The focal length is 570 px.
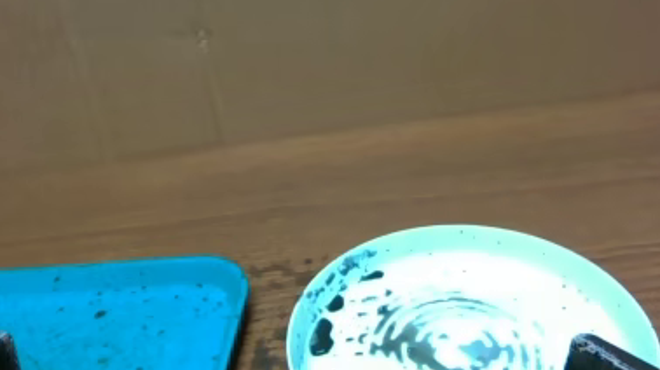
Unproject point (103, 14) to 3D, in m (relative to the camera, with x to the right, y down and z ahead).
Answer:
(-0.243, -0.182, 0.582)

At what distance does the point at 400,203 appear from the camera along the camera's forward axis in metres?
0.478

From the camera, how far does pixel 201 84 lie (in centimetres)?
61.6

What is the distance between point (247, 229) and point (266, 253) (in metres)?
0.044

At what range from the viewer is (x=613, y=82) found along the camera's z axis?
598 millimetres

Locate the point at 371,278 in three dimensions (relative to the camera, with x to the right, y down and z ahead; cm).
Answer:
(2.6, 6.0, 37.5)

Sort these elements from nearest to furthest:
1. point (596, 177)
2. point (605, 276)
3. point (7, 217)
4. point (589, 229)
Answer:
1. point (605, 276)
2. point (589, 229)
3. point (596, 177)
4. point (7, 217)

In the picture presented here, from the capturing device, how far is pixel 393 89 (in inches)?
24.06

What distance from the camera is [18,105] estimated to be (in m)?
0.636

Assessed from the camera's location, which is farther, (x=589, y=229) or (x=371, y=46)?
(x=371, y=46)

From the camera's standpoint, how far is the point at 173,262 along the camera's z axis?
42.6 cm

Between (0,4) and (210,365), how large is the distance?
0.480m

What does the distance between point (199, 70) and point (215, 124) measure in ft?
0.215

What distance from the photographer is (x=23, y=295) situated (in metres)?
0.433

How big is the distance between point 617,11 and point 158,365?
52.3 centimetres

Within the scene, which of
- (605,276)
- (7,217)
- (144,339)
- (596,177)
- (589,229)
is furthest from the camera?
(7,217)

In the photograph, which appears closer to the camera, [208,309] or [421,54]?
[208,309]

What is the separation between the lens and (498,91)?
0.606 metres

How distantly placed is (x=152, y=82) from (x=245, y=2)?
141 mm

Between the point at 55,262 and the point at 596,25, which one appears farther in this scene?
the point at 596,25

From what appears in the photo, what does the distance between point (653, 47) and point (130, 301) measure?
0.544 m

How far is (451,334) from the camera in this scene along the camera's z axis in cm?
32.8

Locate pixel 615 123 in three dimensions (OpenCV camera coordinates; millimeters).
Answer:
(265, -59, 544)
